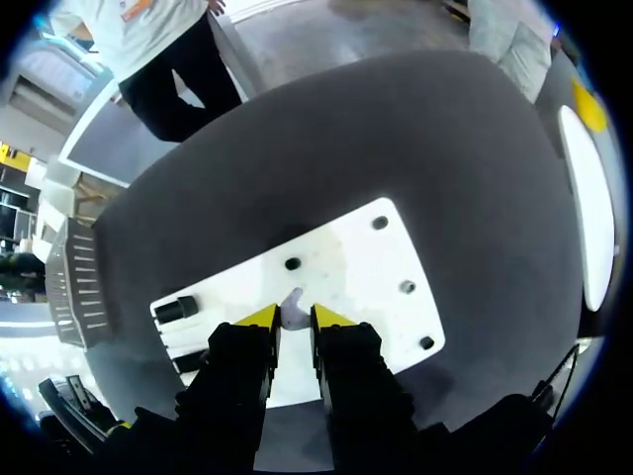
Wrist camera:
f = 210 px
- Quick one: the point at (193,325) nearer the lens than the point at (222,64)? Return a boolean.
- true
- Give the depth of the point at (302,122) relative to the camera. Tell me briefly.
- Its depth is about 7.9 inches.
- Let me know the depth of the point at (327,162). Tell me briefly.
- Estimated at 7.4 inches.
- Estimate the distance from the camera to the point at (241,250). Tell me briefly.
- 7.6 inches or so.
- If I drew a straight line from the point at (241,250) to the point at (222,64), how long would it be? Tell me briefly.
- It comes to 28.6 inches.
